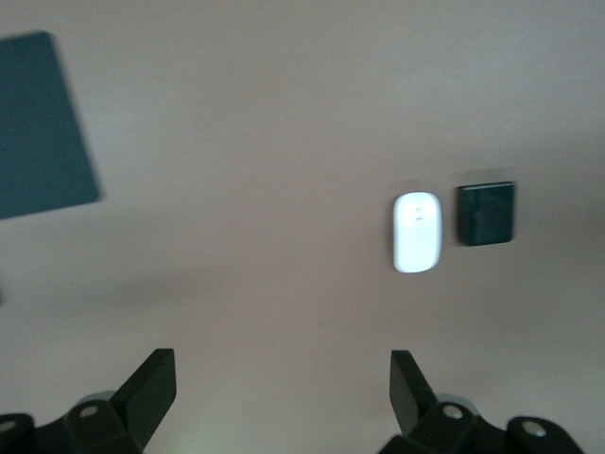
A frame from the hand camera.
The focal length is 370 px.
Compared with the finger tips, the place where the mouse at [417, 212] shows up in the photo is higher.
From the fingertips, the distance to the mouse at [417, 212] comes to 36.5 cm.
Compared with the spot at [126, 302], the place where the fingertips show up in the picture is lower.
